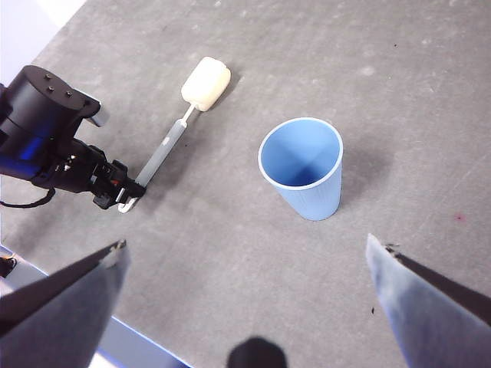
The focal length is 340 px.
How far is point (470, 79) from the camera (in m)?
0.426
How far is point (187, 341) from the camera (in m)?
0.385
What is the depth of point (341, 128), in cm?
45.6
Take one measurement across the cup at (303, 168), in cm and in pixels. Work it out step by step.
Physical size ≈ 7.7 cm
Edge pixels: (259, 166), (341, 170)
Apparent size = √((341 − 259)² + (170 − 166)²) = 82 px
